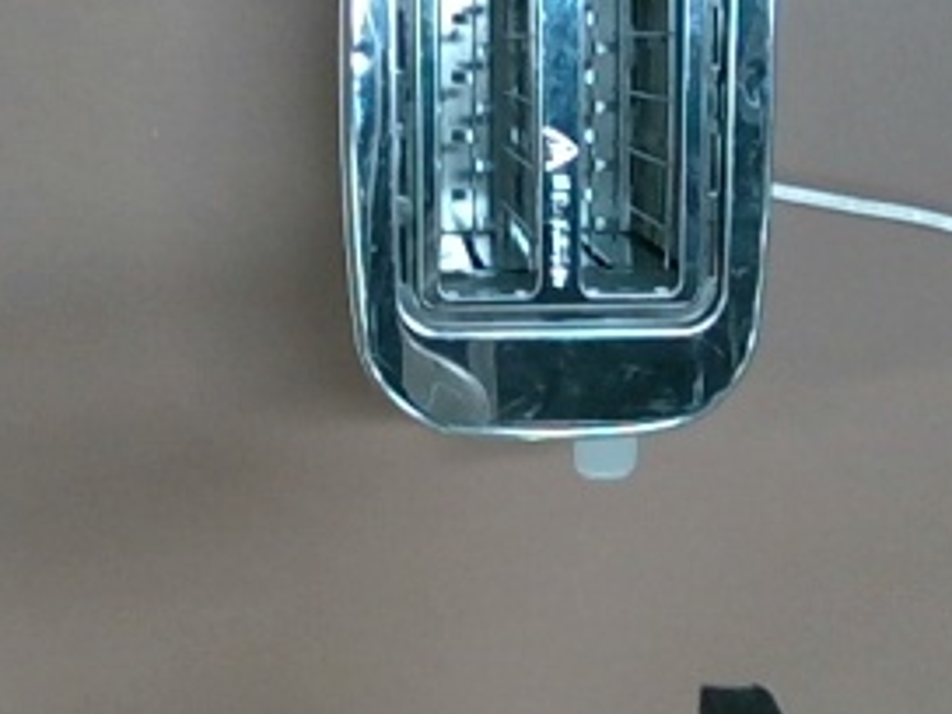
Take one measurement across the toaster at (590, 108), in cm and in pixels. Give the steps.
True size ≈ 15.4 cm
Opposite edges: (344, 108), (771, 108)
Apparent size = 771 − 344 = 427 px
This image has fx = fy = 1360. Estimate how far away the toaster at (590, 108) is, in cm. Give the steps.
Depth = focal length × true size / apparent size = 1360 × 15.4 / 427 = 49.0 cm
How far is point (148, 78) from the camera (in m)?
0.662
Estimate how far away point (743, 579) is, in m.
0.700
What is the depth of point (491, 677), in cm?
70.5
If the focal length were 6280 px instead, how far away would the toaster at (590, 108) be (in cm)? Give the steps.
Depth = focal length × true size / apparent size = 6280 × 15.4 / 427 = 226.5 cm
